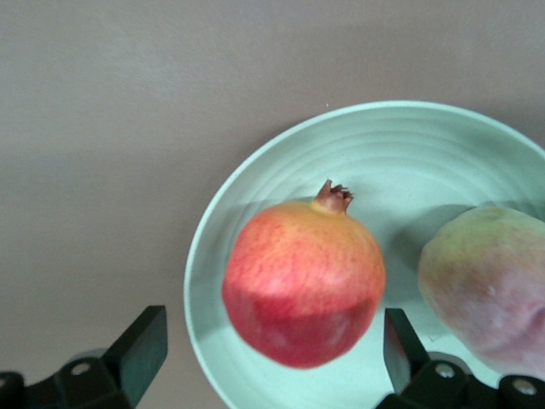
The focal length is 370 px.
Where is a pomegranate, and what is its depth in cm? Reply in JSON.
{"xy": [302, 281], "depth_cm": 15.0}
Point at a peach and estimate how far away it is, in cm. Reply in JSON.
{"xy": [510, 288], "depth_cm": 14.7}
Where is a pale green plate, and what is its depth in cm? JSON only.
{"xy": [453, 138], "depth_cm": 19.0}
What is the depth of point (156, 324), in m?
0.139
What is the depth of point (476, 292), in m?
0.153
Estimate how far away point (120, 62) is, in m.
0.203
